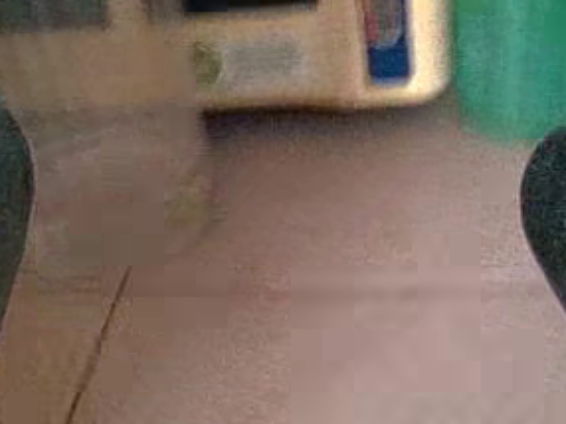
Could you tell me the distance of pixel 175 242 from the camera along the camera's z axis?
0.999 feet

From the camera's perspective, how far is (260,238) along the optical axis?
0.994 feet

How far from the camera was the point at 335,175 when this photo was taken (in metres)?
0.326

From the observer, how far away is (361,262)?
0.940ft

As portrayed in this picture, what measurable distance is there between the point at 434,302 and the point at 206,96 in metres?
0.133

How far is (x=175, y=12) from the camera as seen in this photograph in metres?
0.300

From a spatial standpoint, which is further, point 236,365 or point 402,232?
point 402,232

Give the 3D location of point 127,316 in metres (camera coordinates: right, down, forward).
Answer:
(-0.055, 0.036, 0.281)

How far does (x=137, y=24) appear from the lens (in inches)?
11.06

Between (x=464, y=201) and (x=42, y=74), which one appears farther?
(x=464, y=201)

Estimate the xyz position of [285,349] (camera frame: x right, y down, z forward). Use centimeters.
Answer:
(0.0, 4.3, 26.0)

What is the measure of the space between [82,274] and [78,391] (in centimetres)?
5.4

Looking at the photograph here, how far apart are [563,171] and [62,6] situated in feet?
0.675

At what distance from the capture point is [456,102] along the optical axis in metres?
0.347

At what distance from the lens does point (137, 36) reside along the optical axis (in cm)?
28.3

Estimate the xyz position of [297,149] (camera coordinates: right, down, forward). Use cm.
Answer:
(0.6, -2.7, 34.1)

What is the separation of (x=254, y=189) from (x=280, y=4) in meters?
0.075

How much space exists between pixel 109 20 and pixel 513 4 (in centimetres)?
15.0

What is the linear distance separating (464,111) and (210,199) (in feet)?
0.375

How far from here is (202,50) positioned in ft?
1.064
